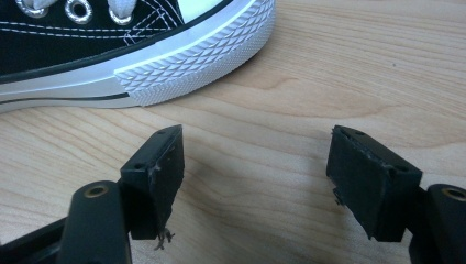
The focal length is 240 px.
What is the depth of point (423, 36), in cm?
14.8
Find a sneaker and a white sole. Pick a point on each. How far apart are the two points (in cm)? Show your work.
Sneaker: at (96, 53), depth ≈ 10.6 cm
White sole: at (201, 53), depth ≈ 10.8 cm
Difference in the image plane ≈ 4.7 cm
Depth difference = 10.8 − 10.6 = 0.2 cm
Distance = √(difference in the image plane² + depth difference²) = √(4.7² + 0.2²) = 4.7 cm
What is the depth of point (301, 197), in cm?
10.3
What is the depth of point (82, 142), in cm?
12.4
